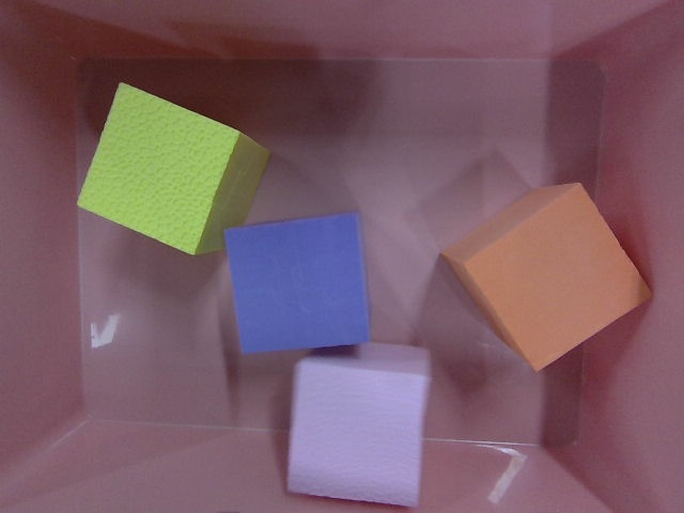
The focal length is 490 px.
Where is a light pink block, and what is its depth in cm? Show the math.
Pixel: (359, 401)
Opposite edges: (293, 414), (422, 427)
Span in the image = √((422 − 293)² + (427 − 414)²) = 130 px
Physical span ≈ 6.1 cm
Distance from the camera = focal length × physical span / span in the image = 490 × 6.1 / 130 = 23.0 cm
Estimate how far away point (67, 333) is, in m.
0.295
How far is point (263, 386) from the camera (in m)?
0.301
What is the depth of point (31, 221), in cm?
26.4
